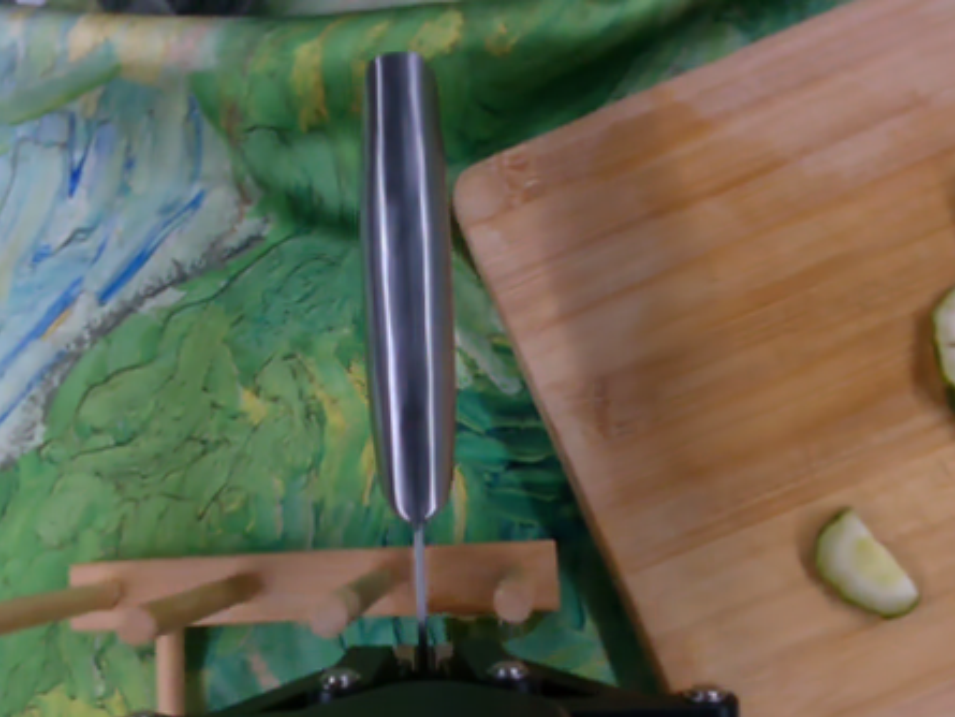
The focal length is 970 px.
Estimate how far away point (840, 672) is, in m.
0.29
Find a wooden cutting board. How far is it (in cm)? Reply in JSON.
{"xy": [722, 237], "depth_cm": 30.6}
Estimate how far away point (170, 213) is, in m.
0.33
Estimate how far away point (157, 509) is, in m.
0.33
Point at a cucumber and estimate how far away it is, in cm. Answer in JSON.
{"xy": [857, 565], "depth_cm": 29.2}
